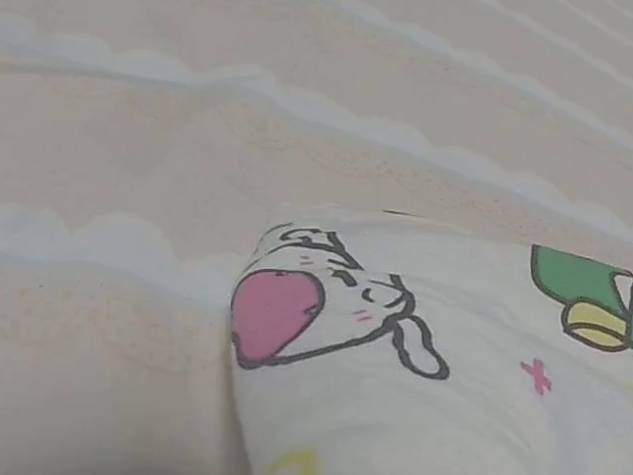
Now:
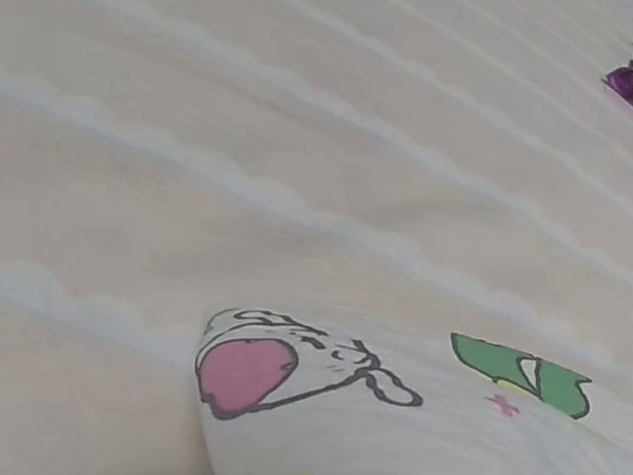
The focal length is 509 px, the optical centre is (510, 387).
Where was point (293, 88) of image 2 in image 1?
out of view
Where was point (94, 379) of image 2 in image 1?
out of view
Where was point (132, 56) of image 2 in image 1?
[522, 118]
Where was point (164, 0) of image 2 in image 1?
[491, 47]
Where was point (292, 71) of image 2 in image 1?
[624, 126]
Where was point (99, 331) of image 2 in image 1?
out of view
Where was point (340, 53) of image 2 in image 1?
[631, 100]
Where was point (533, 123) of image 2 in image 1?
out of view
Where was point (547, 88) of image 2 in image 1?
out of view
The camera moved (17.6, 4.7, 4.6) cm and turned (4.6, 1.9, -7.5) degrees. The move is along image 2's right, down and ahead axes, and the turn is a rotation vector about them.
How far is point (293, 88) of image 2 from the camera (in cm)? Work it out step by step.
In image 1: out of view, so can't triangulate
Depth by eye: about 21.2 cm
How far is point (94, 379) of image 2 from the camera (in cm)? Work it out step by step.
In image 1: out of view, so can't triangulate
Depth by eye: about 12.1 cm
